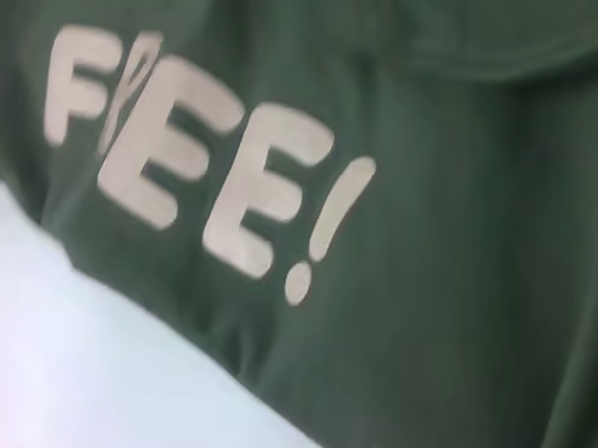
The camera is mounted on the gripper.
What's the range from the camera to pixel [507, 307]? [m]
0.219 m
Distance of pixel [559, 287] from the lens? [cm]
21.2 cm
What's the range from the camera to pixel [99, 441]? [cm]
32.4 cm
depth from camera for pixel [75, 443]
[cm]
33.2 cm
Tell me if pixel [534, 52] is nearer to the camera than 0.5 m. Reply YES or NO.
YES
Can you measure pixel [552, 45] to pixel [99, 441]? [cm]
21.9 cm
